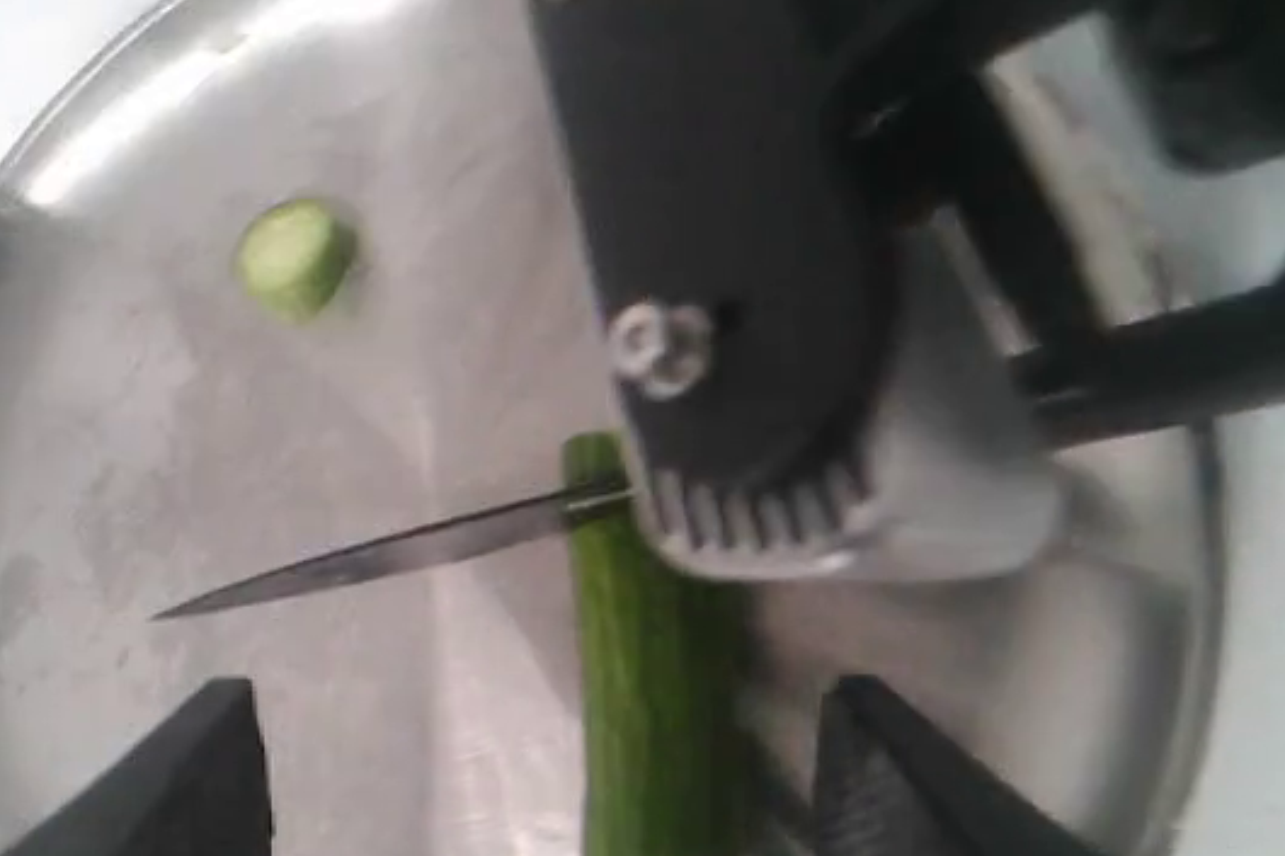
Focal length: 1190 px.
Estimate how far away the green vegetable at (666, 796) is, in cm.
18.2
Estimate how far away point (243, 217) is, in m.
0.267
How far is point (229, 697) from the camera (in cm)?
10.9
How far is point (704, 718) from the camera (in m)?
0.182
